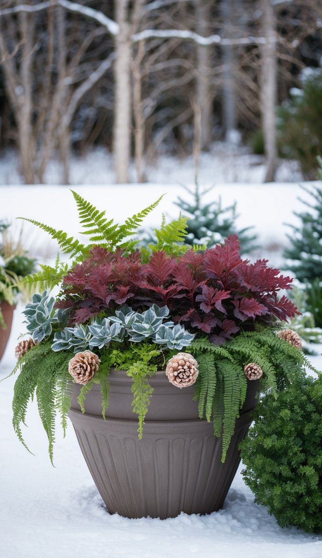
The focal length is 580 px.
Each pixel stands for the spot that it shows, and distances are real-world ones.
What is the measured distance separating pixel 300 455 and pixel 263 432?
0.49ft

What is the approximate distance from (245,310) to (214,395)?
1.00 ft

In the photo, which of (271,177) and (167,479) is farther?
(271,177)

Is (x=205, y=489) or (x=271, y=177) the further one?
(x=271, y=177)

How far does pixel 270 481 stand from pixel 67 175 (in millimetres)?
10489

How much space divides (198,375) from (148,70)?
1167 cm

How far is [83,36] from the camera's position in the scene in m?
15.6

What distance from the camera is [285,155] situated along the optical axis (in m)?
11.6

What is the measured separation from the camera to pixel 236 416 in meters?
1.95

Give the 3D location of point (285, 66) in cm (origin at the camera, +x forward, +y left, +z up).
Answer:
(1722, -369, 631)

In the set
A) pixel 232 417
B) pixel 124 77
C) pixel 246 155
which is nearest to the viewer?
pixel 232 417

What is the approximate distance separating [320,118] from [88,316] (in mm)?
8414

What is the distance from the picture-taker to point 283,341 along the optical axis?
200 centimetres

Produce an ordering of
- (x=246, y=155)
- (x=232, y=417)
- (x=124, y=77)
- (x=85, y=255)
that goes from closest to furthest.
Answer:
(x=232, y=417), (x=85, y=255), (x=124, y=77), (x=246, y=155)

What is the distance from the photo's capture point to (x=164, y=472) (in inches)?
78.7

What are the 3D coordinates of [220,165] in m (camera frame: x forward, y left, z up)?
(13.70, -1.39, 2.68)

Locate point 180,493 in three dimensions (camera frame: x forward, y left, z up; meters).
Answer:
(2.04, -0.07, -0.76)

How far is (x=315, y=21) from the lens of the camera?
11773 millimetres

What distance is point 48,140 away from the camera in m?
11.5

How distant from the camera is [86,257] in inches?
91.9

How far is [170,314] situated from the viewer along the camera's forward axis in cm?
214

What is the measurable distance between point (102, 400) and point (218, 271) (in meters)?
0.60

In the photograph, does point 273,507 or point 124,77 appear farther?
point 124,77
